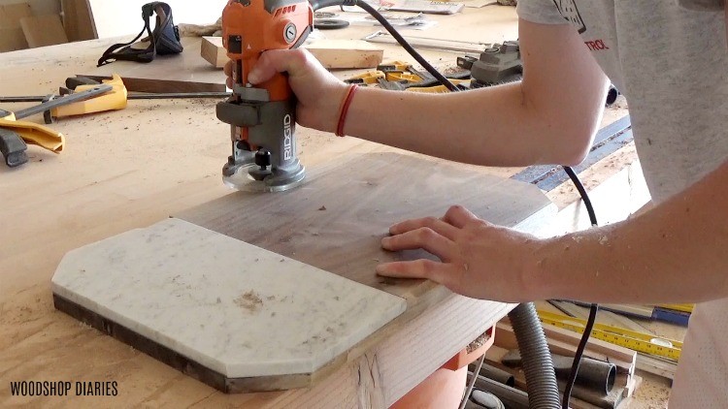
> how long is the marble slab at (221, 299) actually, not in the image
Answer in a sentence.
The longest measurement of the marble slab at (221, 299) is around 11.9 in.
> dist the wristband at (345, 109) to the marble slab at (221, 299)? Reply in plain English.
Straight-line distance, the wristband at (345, 109) to the marble slab at (221, 299): 13.5 in.
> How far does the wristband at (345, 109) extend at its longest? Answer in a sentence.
The longest measurement of the wristband at (345, 109) is around 2.4 in.
